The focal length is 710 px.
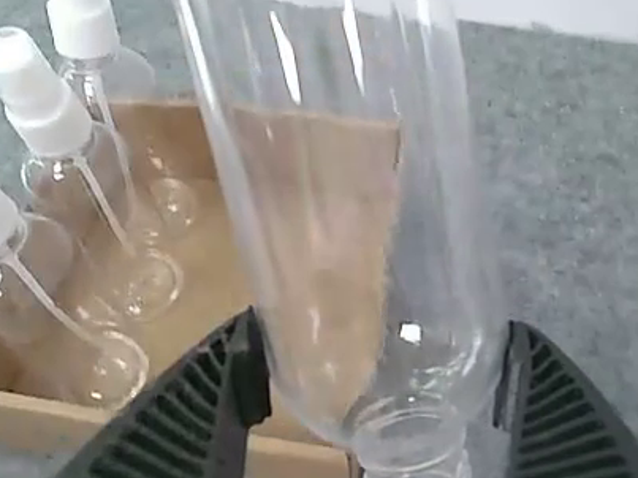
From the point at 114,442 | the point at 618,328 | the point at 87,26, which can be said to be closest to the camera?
the point at 114,442

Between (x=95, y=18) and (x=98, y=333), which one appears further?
(x=98, y=333)

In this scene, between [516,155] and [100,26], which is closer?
[100,26]

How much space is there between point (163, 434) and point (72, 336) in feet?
0.798

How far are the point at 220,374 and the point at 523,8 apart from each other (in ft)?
1.234

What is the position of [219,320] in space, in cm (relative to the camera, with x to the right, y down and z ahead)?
(-4.4, 3.6, 32.5)

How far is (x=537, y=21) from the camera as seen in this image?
1.403 ft

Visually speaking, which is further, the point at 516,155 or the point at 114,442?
the point at 516,155

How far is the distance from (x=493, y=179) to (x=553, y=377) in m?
0.264

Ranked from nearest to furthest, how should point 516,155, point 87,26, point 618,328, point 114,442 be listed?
point 114,442 < point 87,26 < point 618,328 < point 516,155

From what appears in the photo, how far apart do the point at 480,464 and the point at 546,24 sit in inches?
10.99

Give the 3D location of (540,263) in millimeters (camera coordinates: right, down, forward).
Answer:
(105, 12, 331)

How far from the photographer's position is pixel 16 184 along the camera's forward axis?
1.268 ft

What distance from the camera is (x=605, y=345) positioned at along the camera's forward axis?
11.91 inches

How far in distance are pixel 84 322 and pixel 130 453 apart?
0.248m

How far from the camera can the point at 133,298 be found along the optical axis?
33.5cm

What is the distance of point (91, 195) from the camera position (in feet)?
0.904

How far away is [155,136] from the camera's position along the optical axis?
357 millimetres

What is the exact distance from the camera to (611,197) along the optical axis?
351mm

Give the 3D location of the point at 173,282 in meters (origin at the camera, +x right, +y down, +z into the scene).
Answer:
(-0.067, 0.020, 0.339)

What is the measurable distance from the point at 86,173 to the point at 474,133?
20.9cm

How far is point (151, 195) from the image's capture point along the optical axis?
37.3cm

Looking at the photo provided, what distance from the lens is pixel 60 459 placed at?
0.292 metres
